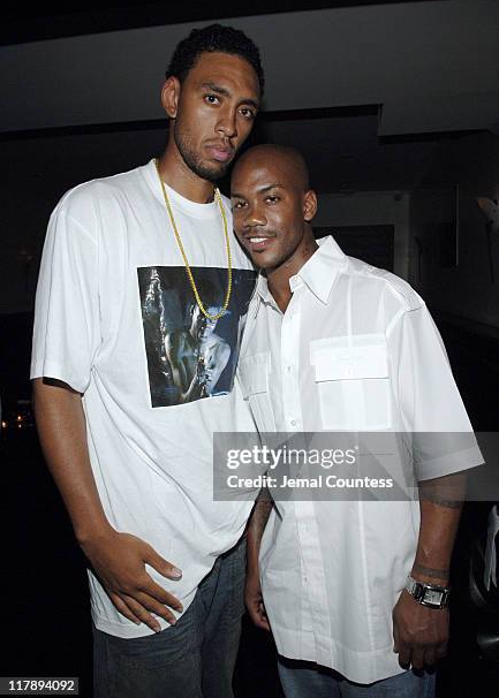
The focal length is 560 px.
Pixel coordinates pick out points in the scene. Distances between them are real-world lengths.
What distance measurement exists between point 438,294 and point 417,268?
231 centimetres

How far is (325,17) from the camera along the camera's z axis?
3314 millimetres

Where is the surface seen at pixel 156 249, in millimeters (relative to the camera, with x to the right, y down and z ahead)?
(-199, -212, 1188)

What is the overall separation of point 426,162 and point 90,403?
8814 mm

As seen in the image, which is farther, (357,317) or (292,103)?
(292,103)

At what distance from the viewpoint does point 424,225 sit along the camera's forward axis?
10439mm

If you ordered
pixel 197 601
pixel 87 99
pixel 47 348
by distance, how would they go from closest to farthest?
pixel 47 348, pixel 197 601, pixel 87 99

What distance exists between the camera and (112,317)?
44.7 inches

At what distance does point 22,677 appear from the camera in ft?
6.91

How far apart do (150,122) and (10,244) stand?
3.85m

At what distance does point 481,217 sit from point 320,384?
19.9 feet

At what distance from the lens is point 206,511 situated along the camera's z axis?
121 centimetres

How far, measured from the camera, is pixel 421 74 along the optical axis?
13.3 ft

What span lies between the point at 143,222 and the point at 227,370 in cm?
38

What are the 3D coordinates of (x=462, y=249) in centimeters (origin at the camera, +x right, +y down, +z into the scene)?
(287, -134, 752)

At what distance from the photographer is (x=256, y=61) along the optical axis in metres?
1.35

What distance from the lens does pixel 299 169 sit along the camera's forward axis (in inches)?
53.1

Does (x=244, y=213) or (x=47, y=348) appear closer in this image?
(x=47, y=348)

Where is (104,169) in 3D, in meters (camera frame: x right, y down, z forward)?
(-2.28, -2.81, 8.76)

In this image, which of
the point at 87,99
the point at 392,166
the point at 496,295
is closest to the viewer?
the point at 87,99

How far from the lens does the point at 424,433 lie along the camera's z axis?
3.80 feet

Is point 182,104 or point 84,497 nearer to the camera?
point 84,497

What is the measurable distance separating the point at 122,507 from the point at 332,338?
1.86 ft
